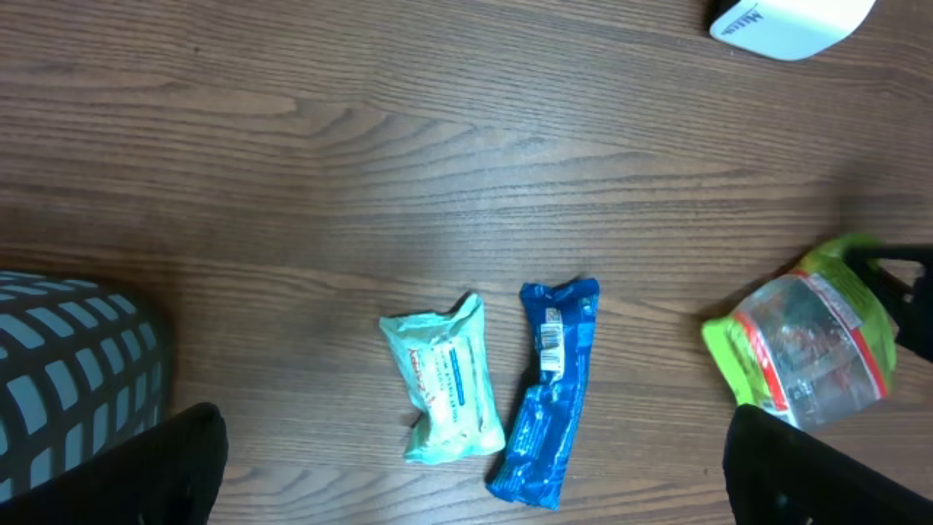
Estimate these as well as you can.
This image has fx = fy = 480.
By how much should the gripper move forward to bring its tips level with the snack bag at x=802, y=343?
227 mm forward.
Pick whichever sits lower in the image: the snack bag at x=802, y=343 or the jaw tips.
The jaw tips are lower in the image.
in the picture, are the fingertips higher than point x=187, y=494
Yes.
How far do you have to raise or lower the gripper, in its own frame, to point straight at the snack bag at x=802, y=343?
The up/down move of the end effector in its own frame that lines it up with the snack bag at x=802, y=343 is 141 mm down.
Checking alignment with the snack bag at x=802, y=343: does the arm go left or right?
Right, no doubt.
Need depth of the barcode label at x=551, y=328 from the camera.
Somewhere near 355 mm.
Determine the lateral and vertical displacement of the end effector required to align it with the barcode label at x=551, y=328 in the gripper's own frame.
The gripper should go 63 mm to the right and 128 mm down.
